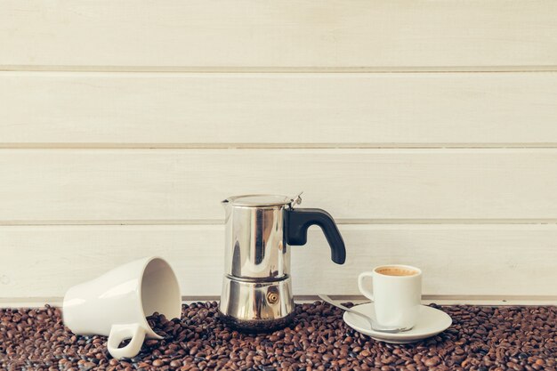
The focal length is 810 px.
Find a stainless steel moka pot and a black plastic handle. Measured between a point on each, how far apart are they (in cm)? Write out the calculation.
Stainless steel moka pot: pixel (265, 257), depth ≈ 93.6 cm
Black plastic handle: pixel (320, 220), depth ≈ 94.9 cm
Difference in the image plane ≈ 7.7 cm
Depth difference = 94.9 − 93.6 = 1.3 cm
Distance = √(difference in the image plane² + depth difference²) = √(7.7² + 1.3²) = 7.8 cm
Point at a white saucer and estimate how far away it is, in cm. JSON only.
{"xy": [415, 334], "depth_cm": 89.3}
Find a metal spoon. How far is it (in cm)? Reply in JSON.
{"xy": [362, 315], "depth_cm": 94.5}
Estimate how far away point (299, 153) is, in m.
1.03
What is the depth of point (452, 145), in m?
1.03
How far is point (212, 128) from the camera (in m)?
1.03
